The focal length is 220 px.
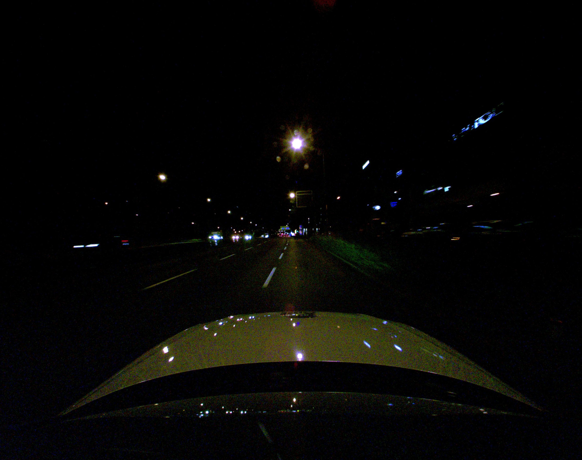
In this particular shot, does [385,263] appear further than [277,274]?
No

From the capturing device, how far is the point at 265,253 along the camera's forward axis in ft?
48.3

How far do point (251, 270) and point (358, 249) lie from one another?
4940 millimetres

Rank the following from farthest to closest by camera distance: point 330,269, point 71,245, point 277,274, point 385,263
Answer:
point 71,245, point 330,269, point 277,274, point 385,263

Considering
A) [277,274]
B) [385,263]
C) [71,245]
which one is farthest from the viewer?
[71,245]

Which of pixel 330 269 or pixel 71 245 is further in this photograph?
pixel 71 245

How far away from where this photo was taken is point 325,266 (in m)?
9.24

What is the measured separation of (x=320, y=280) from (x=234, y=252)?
10477mm

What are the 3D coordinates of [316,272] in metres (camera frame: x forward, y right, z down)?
(7.88, 0.77, 1.57)

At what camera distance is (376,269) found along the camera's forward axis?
7.30m

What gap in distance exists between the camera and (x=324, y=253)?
577 inches

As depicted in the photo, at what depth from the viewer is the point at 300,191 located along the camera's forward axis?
32.8m

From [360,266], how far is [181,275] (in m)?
6.41

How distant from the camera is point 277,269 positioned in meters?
8.63

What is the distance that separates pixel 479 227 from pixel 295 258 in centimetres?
1041

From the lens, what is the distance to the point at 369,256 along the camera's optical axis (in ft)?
27.5

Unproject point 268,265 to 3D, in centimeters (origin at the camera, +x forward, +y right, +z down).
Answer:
(968, -118, 161)

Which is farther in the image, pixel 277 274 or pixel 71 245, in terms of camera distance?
pixel 71 245

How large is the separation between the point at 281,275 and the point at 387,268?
3.39 meters

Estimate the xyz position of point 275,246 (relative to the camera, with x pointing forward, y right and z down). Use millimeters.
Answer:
(22841, -2032, 1786)

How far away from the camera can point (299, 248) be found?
1847 cm

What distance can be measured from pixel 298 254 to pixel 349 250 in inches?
165

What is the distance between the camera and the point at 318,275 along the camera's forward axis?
7.42m
